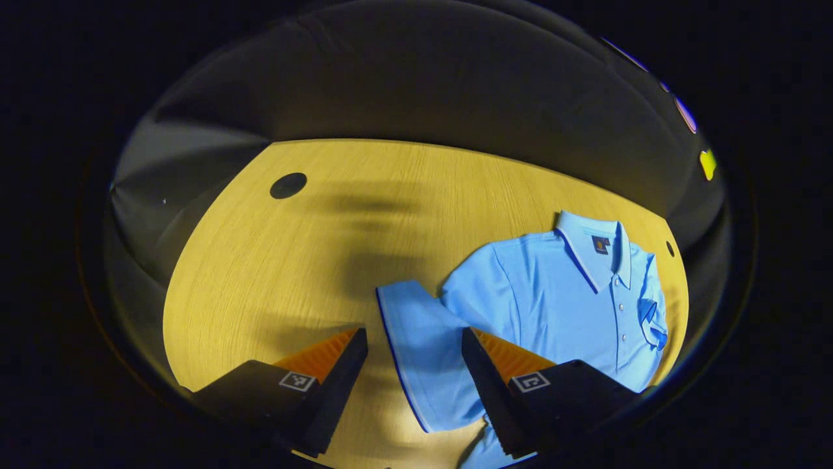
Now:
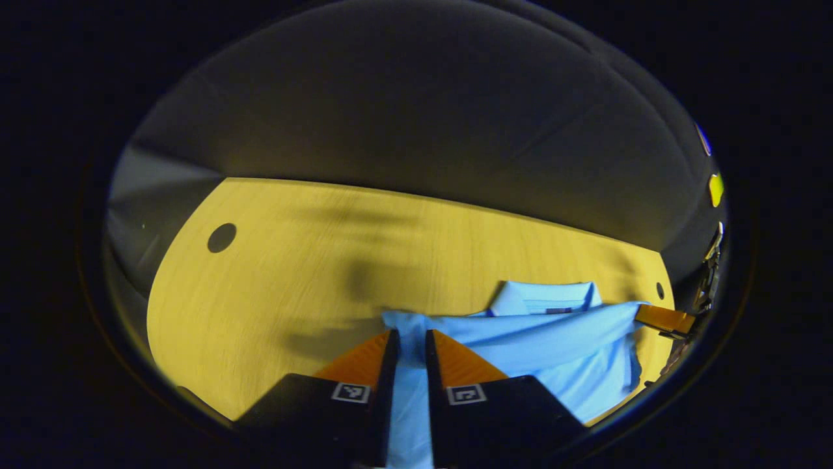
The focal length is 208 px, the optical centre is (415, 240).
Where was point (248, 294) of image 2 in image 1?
[330, 229]
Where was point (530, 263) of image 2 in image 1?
[578, 203]
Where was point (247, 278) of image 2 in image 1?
[325, 214]
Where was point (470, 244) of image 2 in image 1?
[534, 185]
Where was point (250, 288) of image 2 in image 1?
[332, 222]
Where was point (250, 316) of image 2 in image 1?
[336, 251]
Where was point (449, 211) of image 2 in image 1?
[510, 160]
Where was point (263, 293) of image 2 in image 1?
[351, 225]
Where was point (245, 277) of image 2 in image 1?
[321, 213]
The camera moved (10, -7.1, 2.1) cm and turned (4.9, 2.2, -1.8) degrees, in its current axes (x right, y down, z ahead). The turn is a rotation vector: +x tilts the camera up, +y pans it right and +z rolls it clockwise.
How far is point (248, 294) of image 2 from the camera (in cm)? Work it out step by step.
Match in image 1: (330, 229)
Lens distortion: too large to triangulate
Depth: about 17.8 cm
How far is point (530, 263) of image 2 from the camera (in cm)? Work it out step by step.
Match in image 1: (578, 203)
Lens distortion: too large to triangulate
Depth: about 24.8 cm
